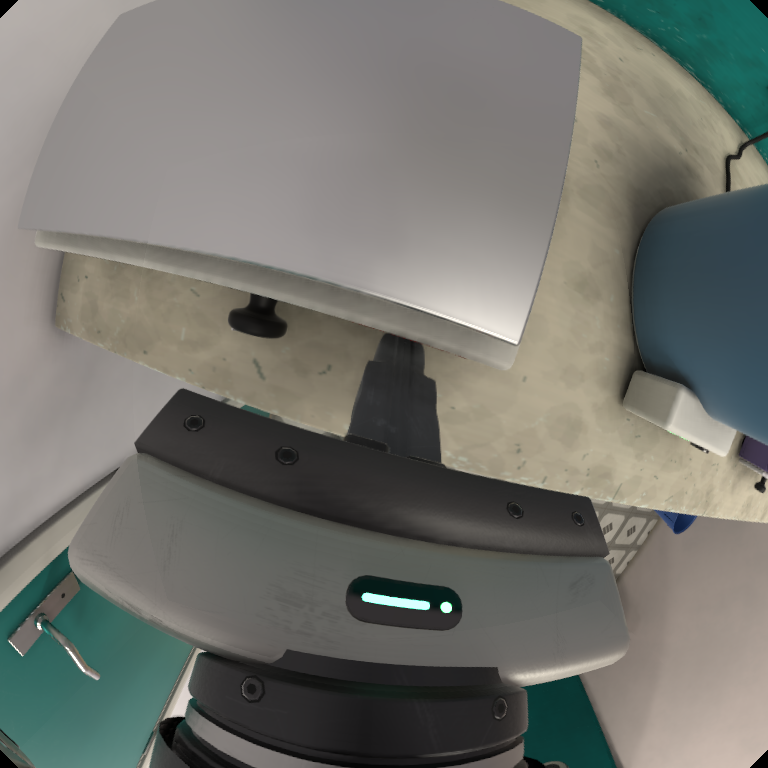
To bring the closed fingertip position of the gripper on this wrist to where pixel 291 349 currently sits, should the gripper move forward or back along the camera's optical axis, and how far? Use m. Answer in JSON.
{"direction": "forward", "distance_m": 0.032}

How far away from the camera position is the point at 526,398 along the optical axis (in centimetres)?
18.9

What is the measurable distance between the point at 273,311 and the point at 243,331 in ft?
0.061

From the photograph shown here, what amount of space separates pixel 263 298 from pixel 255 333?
1.7cm

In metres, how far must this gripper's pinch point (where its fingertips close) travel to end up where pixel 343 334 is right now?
0.045

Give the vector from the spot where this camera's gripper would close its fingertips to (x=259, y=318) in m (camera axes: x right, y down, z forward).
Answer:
(-0.062, -0.015, -0.020)

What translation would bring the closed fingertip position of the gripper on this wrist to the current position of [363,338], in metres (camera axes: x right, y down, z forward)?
(-0.018, -0.012, 0.030)

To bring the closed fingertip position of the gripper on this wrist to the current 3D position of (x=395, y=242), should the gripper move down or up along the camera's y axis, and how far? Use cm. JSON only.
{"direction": "up", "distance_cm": 2.6}

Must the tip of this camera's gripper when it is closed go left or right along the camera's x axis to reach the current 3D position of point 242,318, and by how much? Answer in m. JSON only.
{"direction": "left", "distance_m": 0.069}

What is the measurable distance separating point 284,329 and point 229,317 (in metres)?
0.027

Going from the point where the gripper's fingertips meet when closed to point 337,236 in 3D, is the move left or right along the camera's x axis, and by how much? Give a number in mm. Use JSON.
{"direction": "left", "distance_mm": 20}

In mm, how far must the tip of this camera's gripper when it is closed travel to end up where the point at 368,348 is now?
36

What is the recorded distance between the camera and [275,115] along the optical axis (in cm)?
7.3

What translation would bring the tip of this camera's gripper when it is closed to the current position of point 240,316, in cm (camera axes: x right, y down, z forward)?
(-7.0, -1.6, -2.2)

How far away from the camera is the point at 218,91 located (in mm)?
69

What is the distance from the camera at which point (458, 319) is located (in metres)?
0.089

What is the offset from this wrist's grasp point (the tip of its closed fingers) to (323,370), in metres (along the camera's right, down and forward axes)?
(-0.042, 0.006, 0.035)

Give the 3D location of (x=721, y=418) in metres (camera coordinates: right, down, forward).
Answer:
(0.212, 0.022, 0.119)

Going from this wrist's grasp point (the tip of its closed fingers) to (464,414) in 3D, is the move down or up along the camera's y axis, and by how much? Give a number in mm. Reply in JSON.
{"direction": "down", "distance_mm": 33}

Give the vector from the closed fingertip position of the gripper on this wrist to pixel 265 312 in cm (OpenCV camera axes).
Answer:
(-6.1, -1.9, -1.4)
